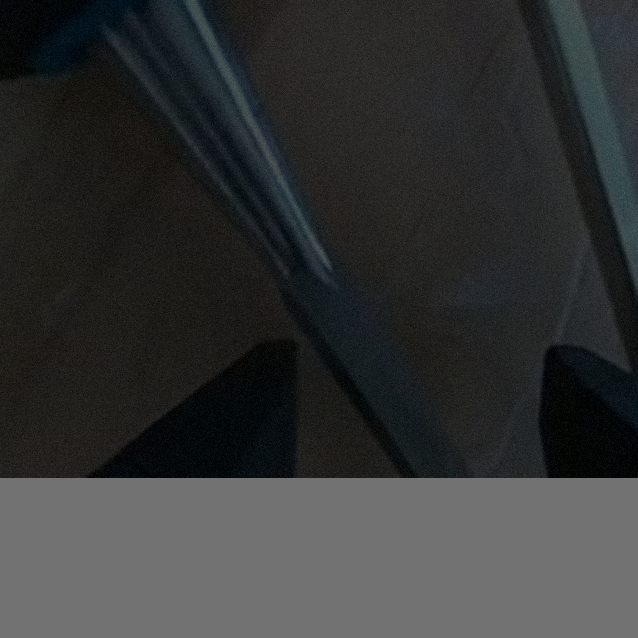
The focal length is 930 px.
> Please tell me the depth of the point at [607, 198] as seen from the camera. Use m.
0.115m
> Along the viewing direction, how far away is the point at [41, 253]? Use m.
0.107m
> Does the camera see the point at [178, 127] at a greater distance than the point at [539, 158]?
No
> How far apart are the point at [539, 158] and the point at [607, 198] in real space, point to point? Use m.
0.010m
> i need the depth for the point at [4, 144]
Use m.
0.106m
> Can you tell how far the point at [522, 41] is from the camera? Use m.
0.116m
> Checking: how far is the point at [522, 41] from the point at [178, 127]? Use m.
0.048m
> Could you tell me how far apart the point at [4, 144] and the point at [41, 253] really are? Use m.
0.013m
